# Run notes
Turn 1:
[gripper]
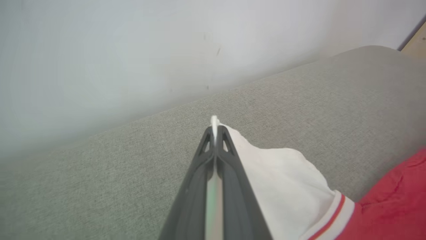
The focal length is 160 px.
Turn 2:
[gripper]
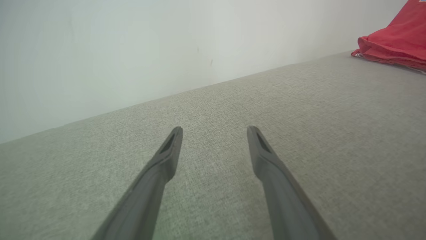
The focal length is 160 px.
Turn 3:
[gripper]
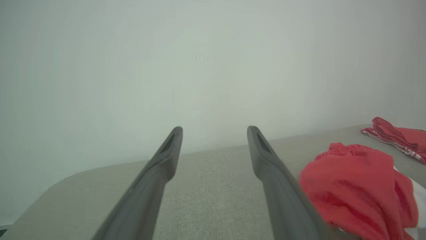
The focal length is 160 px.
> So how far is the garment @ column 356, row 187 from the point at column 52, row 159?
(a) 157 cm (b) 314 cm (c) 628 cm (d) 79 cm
(d)
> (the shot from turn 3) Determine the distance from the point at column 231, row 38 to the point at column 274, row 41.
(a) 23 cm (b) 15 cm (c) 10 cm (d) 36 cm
(b)
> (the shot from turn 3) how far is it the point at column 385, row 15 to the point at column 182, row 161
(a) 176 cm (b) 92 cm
(b)
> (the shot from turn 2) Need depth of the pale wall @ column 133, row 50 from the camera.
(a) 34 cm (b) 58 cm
(a)
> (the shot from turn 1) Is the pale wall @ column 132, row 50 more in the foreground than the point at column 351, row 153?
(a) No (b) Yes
(a)
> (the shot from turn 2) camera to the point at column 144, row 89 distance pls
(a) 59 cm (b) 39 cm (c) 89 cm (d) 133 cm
(b)
